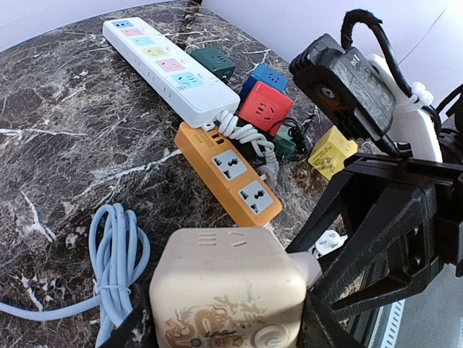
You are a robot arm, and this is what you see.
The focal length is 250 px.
> Flicking between left and right images of a stereo camera here, which would appear to jump less: the plug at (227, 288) or the socket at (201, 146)?
A. the plug
B. the socket
B
> Suppose a lens blur is added that grows stronger with distance from the camera. Which of the socket or the plug would be more blurred?
A. the plug
B. the socket
B
